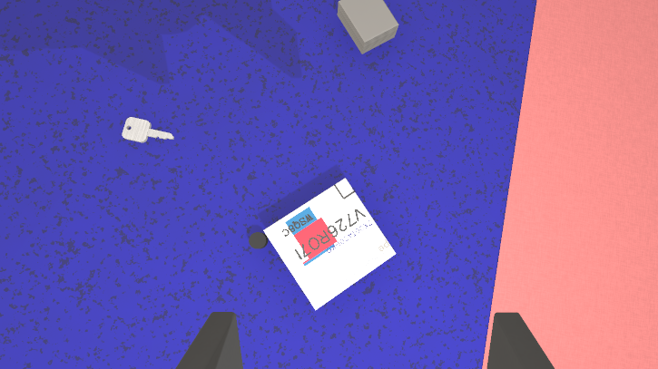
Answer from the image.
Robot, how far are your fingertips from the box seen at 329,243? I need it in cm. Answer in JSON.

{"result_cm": 21.8}

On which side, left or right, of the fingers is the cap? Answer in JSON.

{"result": "left"}

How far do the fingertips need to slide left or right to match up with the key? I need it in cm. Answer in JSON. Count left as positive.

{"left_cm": 20.3}

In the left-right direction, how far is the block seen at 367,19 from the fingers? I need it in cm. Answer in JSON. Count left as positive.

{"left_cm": -0.2}

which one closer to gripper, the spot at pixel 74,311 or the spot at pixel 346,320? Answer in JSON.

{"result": "spot at pixel 346,320"}

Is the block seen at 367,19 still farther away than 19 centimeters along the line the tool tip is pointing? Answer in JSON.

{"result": true}

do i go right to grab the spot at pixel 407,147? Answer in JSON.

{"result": true}

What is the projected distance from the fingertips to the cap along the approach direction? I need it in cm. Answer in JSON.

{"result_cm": 21.2}

